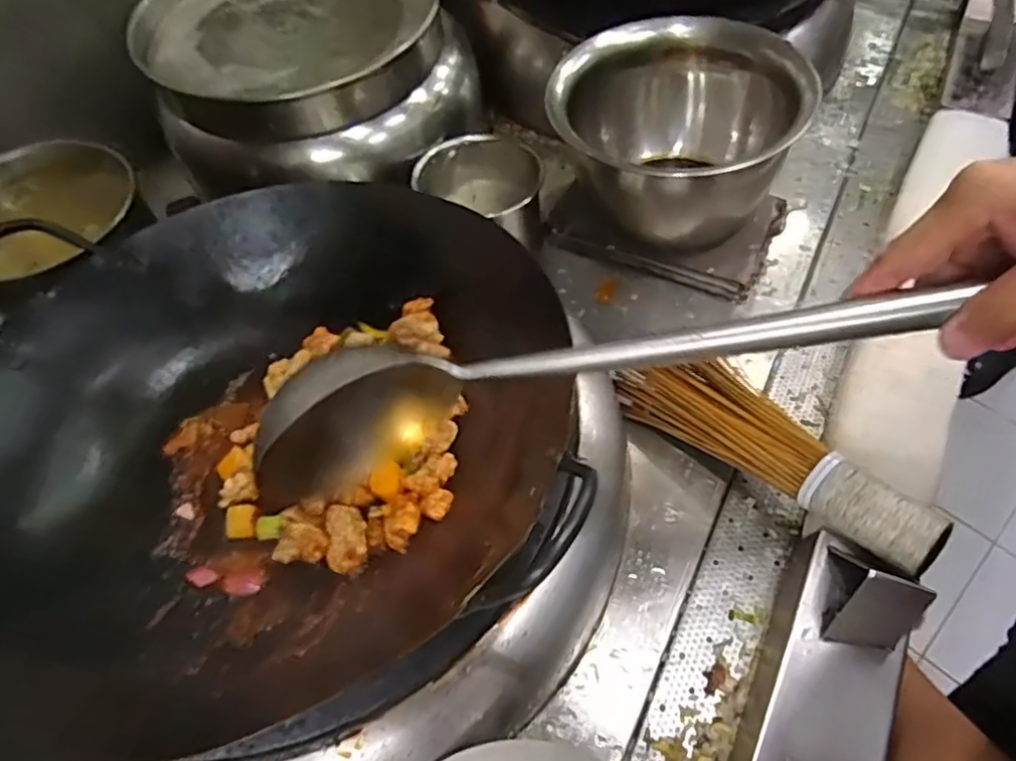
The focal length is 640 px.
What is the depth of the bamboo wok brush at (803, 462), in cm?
52.9
